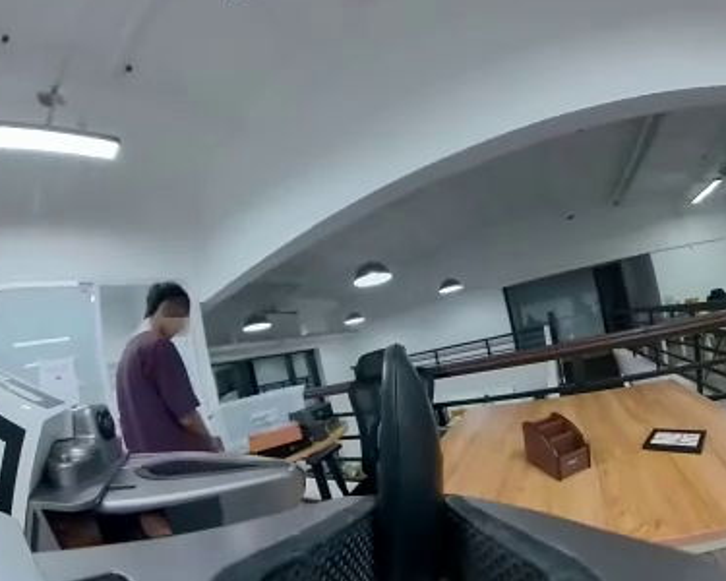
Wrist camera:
- Camera distance of pixel <239, 225>? Round it.
- approx. 10 ft
- Does the person fall at a range of less than 8 ft from the camera? Answer yes or no.
- yes
